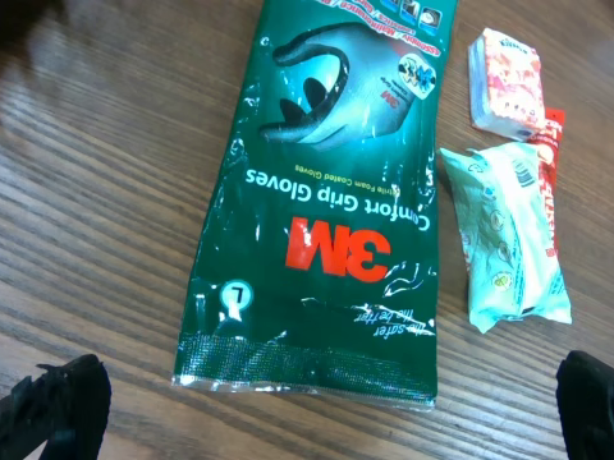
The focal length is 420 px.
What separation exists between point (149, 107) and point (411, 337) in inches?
7.55

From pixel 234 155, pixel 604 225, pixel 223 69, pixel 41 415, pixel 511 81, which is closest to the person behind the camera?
pixel 41 415

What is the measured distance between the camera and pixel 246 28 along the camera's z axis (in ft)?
0.869

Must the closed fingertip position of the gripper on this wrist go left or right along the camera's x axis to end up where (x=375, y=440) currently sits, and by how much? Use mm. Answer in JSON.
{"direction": "right", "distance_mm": 31}

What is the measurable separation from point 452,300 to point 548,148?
0.149m

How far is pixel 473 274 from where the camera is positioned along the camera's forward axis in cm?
25.5

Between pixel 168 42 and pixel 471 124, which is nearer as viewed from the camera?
pixel 168 42

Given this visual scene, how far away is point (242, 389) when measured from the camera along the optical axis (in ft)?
0.689

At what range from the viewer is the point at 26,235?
202 millimetres

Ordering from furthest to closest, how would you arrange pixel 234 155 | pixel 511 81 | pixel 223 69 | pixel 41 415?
pixel 511 81
pixel 223 69
pixel 234 155
pixel 41 415

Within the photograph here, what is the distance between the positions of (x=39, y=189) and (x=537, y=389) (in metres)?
0.315

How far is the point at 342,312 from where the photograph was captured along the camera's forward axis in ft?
0.724

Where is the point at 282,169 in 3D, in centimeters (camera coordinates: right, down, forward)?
(-1.3, -3.4, 23.3)

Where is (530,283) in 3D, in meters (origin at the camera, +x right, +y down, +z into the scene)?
(0.132, 0.031, 0.234)

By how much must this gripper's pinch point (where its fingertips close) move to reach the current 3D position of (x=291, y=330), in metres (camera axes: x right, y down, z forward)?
(-0.015, 0.017, 0.118)

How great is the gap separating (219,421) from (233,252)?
0.083 meters

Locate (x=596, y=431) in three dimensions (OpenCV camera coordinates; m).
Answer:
(0.055, 0.038, 0.074)

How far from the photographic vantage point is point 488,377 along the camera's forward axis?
0.255 metres

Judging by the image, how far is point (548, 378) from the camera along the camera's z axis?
26.9cm

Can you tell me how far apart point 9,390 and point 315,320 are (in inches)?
5.34

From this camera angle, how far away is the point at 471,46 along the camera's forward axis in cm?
31.3

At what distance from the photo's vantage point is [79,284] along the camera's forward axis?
0.203 meters

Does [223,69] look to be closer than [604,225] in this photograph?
Yes

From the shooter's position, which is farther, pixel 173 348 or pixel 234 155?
pixel 234 155

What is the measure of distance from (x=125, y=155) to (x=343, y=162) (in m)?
0.117

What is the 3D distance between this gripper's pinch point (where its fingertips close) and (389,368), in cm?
13.8

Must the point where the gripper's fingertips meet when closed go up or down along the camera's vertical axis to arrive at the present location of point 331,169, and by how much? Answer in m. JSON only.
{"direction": "up", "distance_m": 0.069}
